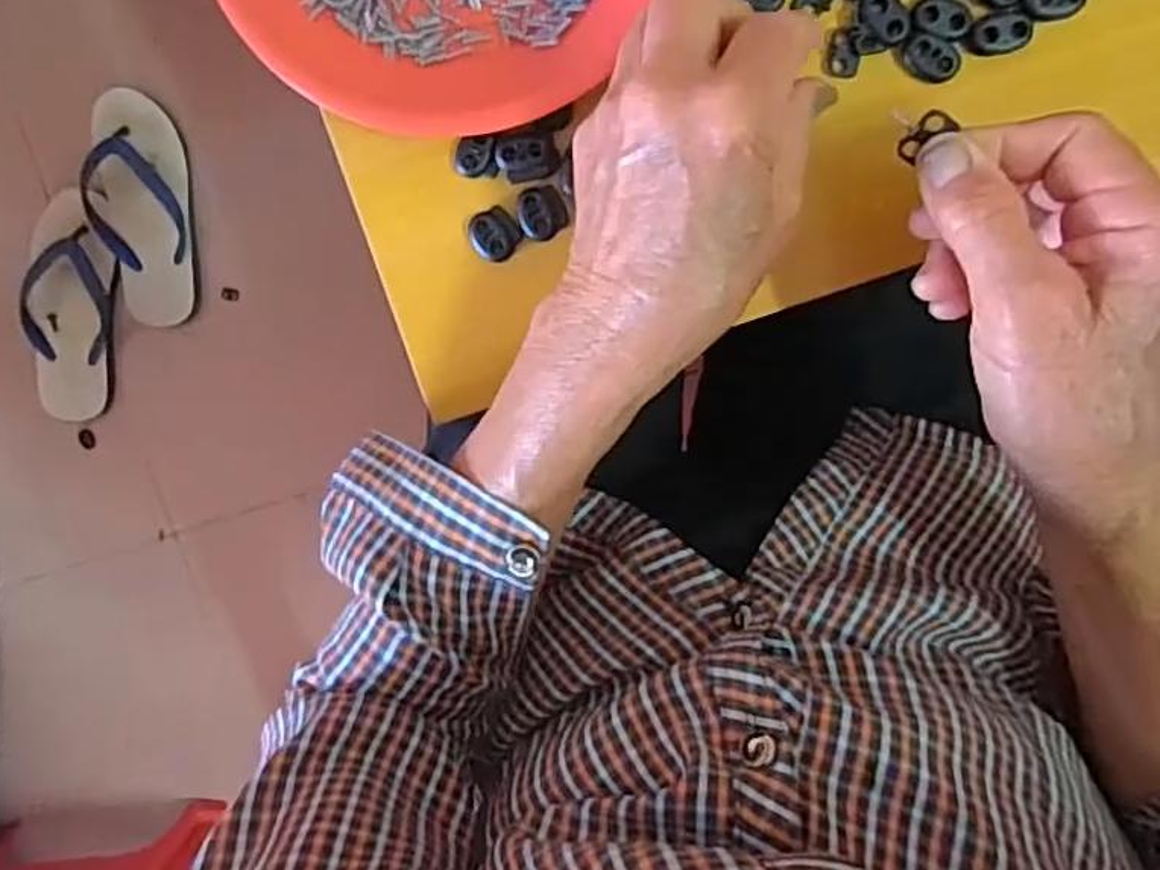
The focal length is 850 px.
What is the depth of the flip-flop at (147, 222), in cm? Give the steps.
Edge pixels: (128, 87), (145, 325)
Actual span ≈ 24.5 cm
Span in the image = √((145 − 128)² + (325 − 87)²) = 239 px
Distance from the camera = focal length × actual span ÷ span in the image = 850 × 24.5 ÷ 239 = 87.1 cm
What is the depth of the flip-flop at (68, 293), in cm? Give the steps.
Edge pixels: (71, 188), (64, 424)
Actual span ≈ 24.7 cm
Span in the image = √((71 − 64)² + (424 − 188)²) = 236 px
Distance from the camera = focal length × actual span ÷ span in the image = 850 × 24.7 ÷ 236 = 89.0 cm
